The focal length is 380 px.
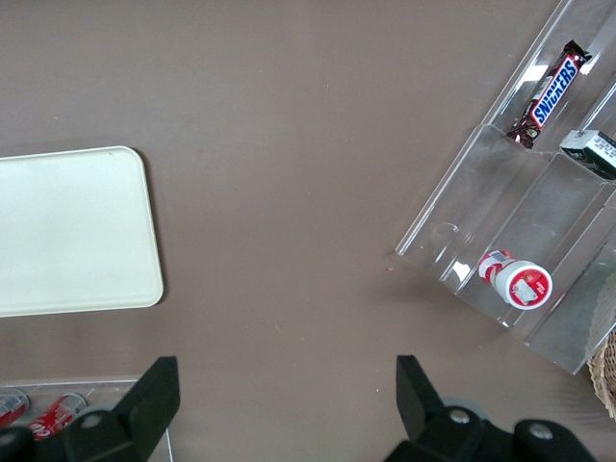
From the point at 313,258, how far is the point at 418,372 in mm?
488

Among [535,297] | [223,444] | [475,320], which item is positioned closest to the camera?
[535,297]

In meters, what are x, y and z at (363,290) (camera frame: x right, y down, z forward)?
(0.079, 0.100, 0.614)

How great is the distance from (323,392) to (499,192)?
0.427m

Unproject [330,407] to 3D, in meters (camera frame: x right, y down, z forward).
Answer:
(0.029, 0.307, 0.655)

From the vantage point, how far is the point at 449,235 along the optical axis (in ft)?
1.928

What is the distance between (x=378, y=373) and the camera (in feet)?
2.099

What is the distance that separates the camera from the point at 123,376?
67.4 centimetres

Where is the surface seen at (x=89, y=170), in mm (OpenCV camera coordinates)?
(-353, -90, 604)

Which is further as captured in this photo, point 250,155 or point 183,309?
point 183,309

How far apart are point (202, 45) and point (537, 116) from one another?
46.9 centimetres

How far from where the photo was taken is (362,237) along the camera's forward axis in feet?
1.963

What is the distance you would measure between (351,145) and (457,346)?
1.198ft

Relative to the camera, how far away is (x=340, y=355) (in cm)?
63.6

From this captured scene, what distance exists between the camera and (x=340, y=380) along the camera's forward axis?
2.113 feet

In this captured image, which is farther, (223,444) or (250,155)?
(223,444)

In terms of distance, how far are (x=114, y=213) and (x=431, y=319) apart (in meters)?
0.536

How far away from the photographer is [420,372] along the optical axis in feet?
0.398

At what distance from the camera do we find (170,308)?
0.638 metres

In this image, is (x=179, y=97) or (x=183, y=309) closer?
(x=179, y=97)

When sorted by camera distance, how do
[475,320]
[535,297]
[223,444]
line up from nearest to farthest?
[535,297] < [475,320] < [223,444]

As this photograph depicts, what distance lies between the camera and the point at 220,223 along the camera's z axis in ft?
1.989

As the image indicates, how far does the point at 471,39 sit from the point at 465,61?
0.028m
